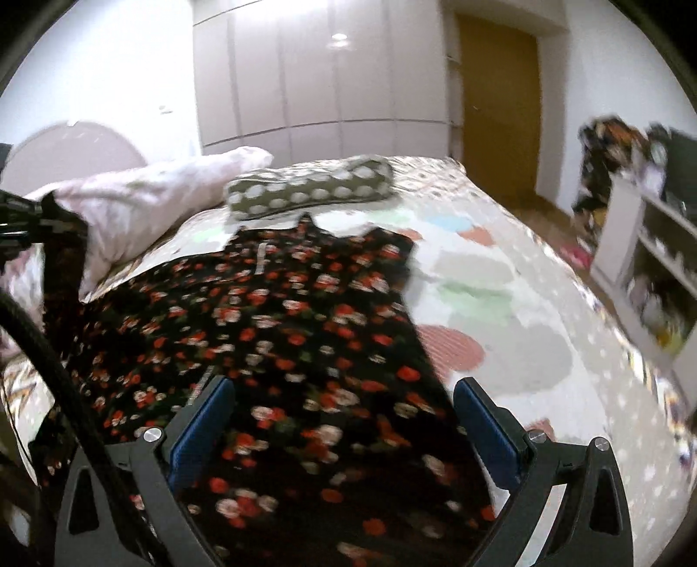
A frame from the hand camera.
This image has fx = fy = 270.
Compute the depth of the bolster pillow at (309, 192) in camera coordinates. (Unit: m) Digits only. 0.591
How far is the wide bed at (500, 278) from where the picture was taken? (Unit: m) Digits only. 0.330
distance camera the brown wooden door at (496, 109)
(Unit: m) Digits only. 1.911
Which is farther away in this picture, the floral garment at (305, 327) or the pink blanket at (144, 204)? pink blanket
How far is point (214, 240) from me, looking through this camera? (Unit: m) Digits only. 0.537
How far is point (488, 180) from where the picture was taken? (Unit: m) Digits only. 2.401
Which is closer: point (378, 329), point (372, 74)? point (378, 329)
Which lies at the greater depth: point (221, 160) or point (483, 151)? point (483, 151)
